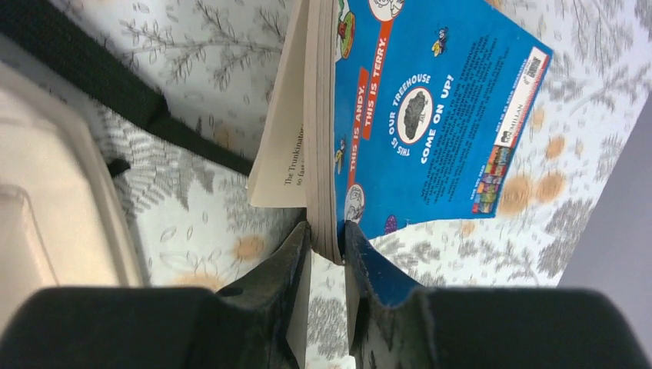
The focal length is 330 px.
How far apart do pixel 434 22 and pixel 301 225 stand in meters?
0.106

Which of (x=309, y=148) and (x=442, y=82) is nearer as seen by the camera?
(x=309, y=148)

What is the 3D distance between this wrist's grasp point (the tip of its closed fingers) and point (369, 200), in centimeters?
2.7

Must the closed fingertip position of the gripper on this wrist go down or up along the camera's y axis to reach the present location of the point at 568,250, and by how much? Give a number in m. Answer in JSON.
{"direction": "down", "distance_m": 0.048}

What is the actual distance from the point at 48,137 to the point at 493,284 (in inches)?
14.30

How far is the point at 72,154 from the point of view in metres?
0.151

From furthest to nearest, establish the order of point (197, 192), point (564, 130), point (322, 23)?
point (564, 130)
point (197, 192)
point (322, 23)

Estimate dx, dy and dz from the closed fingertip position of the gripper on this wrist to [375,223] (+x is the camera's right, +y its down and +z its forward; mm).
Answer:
(25, 0, 21)

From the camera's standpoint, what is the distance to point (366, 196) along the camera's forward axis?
0.528 feet

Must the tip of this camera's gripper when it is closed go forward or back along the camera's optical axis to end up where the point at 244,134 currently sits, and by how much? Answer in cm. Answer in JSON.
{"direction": "forward", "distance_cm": 6.3}

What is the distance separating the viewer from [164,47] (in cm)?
18.4

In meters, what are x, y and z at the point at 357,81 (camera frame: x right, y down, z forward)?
(0.012, -0.043, 0.134)

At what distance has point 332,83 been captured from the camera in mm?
118

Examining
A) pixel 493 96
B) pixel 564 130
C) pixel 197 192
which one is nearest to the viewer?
pixel 493 96

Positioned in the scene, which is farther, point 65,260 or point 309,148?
point 65,260

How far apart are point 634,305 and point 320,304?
1.006ft

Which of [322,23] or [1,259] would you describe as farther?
[1,259]

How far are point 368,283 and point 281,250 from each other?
0.121 ft

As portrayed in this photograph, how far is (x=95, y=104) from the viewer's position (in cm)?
18.4

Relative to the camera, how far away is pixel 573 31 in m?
0.256

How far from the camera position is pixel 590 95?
11.14 inches

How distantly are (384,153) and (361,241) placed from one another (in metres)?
0.059

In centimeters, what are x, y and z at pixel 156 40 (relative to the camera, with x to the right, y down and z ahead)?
(-9.5, -8.2, 18.2)

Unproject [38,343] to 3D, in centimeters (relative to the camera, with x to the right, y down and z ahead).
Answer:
(-2.7, 1.4, 3.1)

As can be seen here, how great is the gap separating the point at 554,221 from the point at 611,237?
7.6cm

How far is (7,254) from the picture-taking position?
6.01 inches

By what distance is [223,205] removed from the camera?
22.5cm
